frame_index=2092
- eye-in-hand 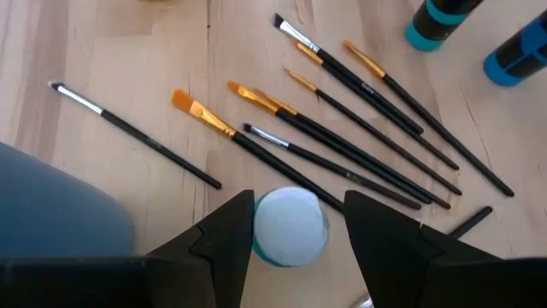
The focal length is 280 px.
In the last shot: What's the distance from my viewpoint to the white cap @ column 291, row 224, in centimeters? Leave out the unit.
9.5
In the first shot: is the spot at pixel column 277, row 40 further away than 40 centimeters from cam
No
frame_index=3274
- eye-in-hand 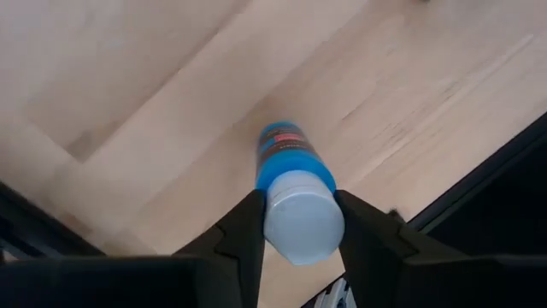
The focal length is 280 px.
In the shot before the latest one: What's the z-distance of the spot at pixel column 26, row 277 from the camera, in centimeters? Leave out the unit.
3.5
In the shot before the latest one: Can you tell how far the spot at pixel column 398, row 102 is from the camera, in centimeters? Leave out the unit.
22.2
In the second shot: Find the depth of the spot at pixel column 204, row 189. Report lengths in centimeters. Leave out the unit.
19.1
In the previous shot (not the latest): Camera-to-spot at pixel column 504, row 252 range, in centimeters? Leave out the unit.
19.3
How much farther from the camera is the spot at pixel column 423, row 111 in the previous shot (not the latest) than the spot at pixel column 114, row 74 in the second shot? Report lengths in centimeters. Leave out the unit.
5.5
